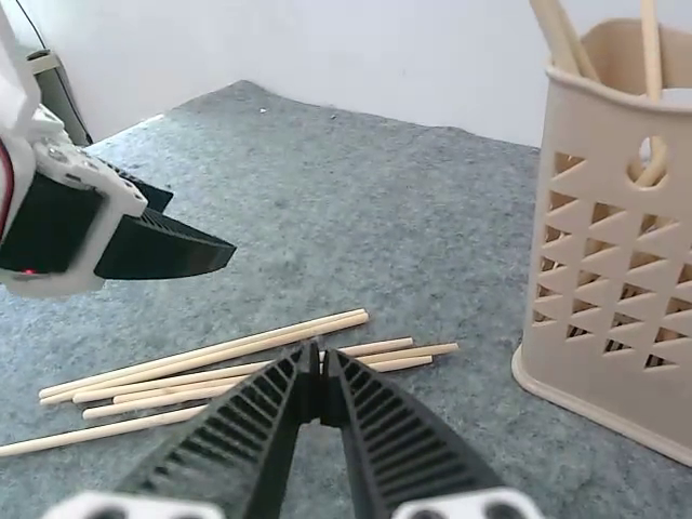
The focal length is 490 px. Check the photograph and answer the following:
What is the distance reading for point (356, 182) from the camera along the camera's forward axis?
421 millimetres

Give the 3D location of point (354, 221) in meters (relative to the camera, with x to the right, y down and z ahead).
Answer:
(-0.002, -0.030, 0.375)

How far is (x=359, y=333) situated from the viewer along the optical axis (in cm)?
28.6

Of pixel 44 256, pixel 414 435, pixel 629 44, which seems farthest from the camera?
pixel 629 44

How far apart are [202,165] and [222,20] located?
0.344 metres

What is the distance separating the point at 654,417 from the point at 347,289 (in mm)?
178

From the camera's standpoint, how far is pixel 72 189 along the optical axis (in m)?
0.150

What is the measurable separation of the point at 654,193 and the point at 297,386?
0.128m

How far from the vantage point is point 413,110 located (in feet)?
1.858

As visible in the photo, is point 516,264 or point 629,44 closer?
point 629,44

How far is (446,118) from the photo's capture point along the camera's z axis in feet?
1.780

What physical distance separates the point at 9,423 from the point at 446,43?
47.6cm

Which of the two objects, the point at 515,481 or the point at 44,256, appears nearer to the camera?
the point at 44,256

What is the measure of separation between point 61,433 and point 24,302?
13.6 centimetres

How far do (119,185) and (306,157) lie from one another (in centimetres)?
32.0

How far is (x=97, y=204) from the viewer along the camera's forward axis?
6.20 inches

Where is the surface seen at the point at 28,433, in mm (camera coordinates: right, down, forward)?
(-174, 92, 259)

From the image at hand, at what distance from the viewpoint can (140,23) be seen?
0.872m

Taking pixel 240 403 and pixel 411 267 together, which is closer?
pixel 240 403

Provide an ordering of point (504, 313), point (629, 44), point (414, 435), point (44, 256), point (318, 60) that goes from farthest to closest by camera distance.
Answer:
point (318, 60) → point (504, 313) → point (629, 44) → point (44, 256) → point (414, 435)

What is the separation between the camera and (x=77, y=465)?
241mm

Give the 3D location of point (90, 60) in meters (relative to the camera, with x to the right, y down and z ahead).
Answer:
(-0.601, -0.452, 1.104)

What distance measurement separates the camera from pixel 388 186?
408mm
